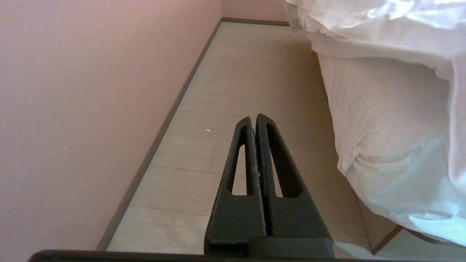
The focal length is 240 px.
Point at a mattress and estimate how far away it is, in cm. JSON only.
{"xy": [387, 93], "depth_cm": 48.6}
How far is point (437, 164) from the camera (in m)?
0.424
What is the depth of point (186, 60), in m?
1.342
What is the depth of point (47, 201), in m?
0.515
